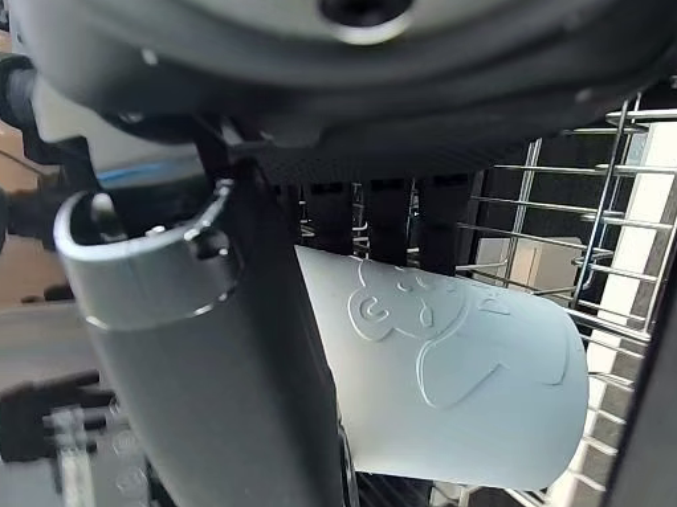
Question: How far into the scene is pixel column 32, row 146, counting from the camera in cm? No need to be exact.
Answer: Somewhere near 17 centimeters.

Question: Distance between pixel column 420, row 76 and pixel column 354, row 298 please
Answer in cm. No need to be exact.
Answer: Estimated: 7 centimeters.

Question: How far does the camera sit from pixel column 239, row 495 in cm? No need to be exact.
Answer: About 7 centimeters.

